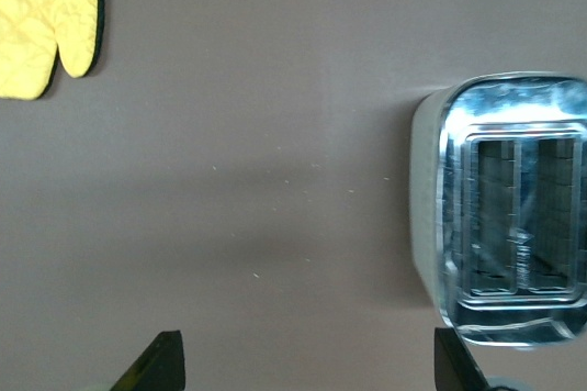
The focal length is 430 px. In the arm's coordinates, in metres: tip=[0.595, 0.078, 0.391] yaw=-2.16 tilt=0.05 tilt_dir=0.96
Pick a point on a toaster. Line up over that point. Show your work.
Toaster: pixel (520, 208)
Where the gripper would land: (340, 192)
Offset right in the picture ≈ 0.166 m
Offset up in the picture ≈ 0.011 m (measured parallel to the ground, though from here the point appears below the landing spot)
Picture right, in the arm's axes = (cos(yaw), sin(yaw)) = (cos(-2.16), sin(-2.16)) = (-0.556, -0.831)
Picture up, in the arm's axes = (-sin(yaw), cos(yaw)) = (0.831, -0.556)
Move = offset right · picture right + offset up · picture up = 0.166 · (-0.556, -0.831) + 0.011 · (0.831, -0.556) = (-0.083, -0.144) m
Target = tip + move = (0.595, 0.078) + (-0.083, -0.144) = (0.512, -0.066) m
Length of the move = √((-0.083)² + (-0.144)²) = 0.166 m
Lined up already (within 0.02 m)? 0.166 ≥ 0.02, so no
